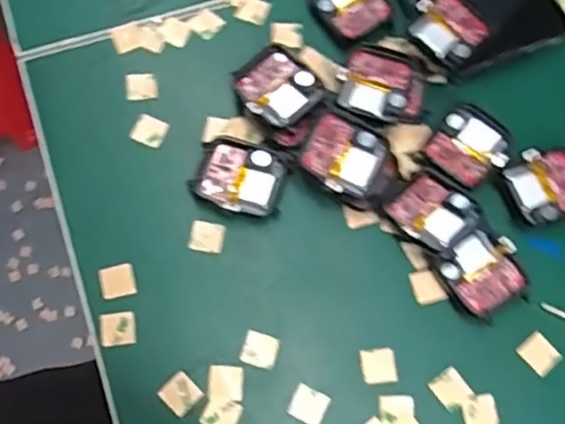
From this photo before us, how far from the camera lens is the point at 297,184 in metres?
0.34

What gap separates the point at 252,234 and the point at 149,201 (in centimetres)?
5.6

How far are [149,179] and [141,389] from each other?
0.11 meters

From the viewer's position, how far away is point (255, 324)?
0.32 m

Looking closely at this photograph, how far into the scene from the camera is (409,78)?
353 mm

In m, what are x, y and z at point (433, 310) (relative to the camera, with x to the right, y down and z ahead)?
(0.075, 0.049, 0.330)

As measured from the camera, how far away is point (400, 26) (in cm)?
37.2

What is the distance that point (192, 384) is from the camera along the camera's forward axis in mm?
312

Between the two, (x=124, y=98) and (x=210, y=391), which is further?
(x=124, y=98)

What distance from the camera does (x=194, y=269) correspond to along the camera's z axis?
33.0 centimetres

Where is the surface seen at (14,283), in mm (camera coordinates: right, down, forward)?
(-420, 111, 1030)

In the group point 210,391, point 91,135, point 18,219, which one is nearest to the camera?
point 210,391

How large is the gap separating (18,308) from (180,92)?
785mm

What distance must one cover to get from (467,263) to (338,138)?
8.9 centimetres

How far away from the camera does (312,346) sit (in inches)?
12.65

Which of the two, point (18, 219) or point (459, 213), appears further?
point (18, 219)

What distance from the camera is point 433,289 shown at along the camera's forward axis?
1.090 feet

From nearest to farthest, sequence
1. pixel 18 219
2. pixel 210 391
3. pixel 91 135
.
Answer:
1. pixel 210 391
2. pixel 91 135
3. pixel 18 219

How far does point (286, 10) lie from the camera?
1.235ft

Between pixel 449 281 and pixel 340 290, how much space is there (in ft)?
0.18

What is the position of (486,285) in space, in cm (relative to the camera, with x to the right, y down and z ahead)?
(9.9, 3.6, 32.3)

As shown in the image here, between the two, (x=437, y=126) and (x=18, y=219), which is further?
(x=18, y=219)

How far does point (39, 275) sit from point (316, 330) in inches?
32.20
